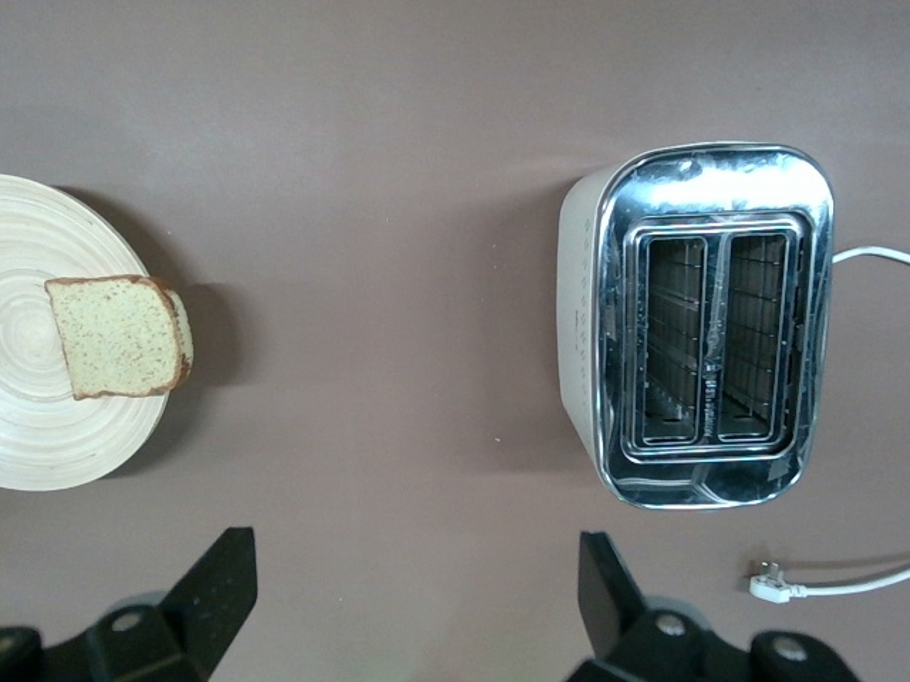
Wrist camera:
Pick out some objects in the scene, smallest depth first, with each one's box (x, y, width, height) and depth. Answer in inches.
silver toaster: [557, 144, 276, 365]; 14.4 in
white bread slice: [46, 276, 147, 125]; 20.0 in
white round plate: [0, 175, 166, 315]; 21.7 in

